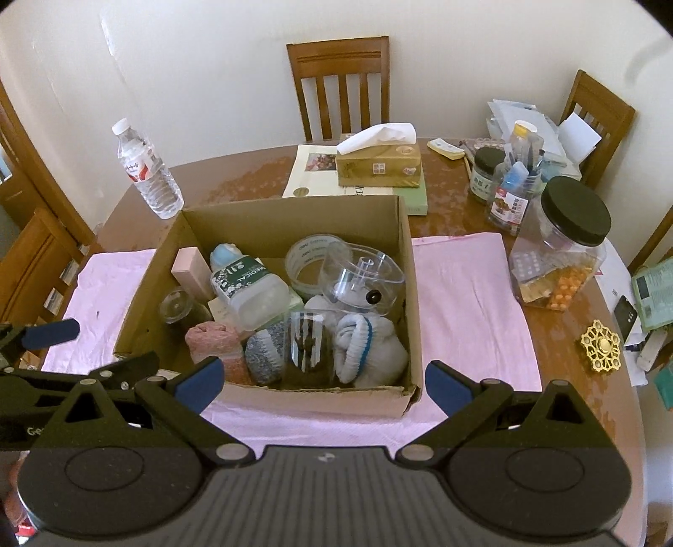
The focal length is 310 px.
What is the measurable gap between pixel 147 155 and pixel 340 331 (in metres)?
0.439

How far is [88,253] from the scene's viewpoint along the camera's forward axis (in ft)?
1.750

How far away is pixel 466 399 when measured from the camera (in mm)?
93

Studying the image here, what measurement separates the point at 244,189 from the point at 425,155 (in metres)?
0.352

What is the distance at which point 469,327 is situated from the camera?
338mm

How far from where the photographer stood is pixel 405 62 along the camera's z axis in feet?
3.032

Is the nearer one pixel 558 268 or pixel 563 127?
pixel 558 268

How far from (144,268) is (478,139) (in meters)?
0.695

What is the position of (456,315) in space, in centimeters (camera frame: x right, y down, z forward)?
(15.3, 3.2, 34.8)

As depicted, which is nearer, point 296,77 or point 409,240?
point 409,240

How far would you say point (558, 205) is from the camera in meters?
0.243

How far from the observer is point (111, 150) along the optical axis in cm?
125.2

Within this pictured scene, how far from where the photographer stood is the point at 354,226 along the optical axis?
0.368 metres

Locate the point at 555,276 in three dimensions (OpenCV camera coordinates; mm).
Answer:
(272, -15, 299)

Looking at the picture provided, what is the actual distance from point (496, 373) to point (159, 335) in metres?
0.384

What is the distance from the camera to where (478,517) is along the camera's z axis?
3.5cm

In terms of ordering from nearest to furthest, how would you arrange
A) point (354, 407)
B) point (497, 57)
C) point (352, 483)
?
point (352, 483), point (354, 407), point (497, 57)
